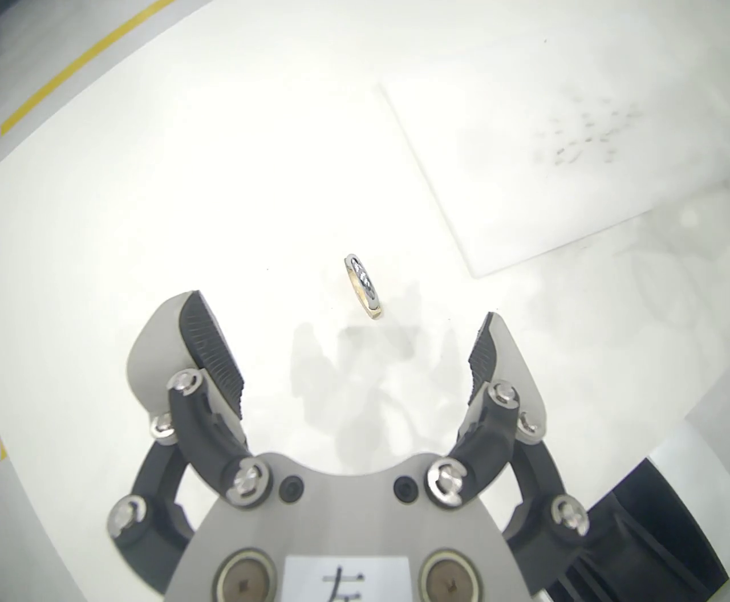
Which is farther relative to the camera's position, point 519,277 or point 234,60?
point 234,60

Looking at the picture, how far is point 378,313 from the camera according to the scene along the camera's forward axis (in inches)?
8.19

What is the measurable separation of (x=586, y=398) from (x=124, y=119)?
47.2 centimetres

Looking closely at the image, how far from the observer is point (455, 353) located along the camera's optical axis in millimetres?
209

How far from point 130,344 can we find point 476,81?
14.71 inches

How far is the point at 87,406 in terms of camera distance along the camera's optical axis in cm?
21.6

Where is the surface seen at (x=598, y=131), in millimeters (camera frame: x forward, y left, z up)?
(220, -212, 148)

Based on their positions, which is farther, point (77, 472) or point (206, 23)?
point (206, 23)

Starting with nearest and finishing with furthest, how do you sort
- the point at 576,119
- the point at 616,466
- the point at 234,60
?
1. the point at 616,466
2. the point at 576,119
3. the point at 234,60

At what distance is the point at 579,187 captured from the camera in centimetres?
21.6

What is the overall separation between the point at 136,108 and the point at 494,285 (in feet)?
1.190

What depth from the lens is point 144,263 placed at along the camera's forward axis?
0.227 meters

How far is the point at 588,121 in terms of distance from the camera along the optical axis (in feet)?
0.726

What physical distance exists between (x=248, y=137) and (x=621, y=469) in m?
0.410

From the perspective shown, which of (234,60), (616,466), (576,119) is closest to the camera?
(616,466)

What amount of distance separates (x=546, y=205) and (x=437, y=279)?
0.110 meters

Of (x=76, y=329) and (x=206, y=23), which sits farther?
(x=206, y=23)

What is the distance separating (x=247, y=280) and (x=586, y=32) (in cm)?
39.9

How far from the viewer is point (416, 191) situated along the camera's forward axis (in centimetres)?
22.2

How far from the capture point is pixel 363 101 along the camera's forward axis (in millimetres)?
233

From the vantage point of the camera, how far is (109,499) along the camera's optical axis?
20.8cm

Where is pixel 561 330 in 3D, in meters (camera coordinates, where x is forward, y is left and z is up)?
(0.207, -0.161, -0.023)

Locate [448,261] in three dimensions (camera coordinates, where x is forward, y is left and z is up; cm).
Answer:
(21.6, -7.4, 3.1)
